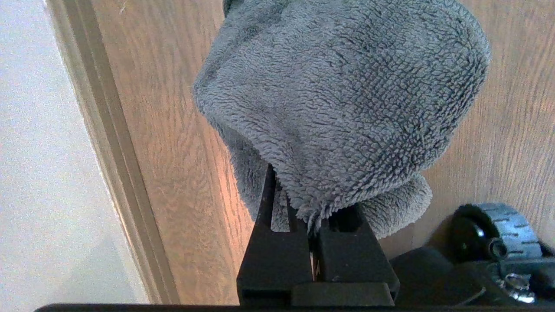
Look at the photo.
From point <177, 80> to the floor seen at <168, 143> it is 0.111 metres.
From point <107, 99> to point <517, 141> it is 0.687 metres.
From point <70, 75> to point <476, 274> it is 0.580 metres.
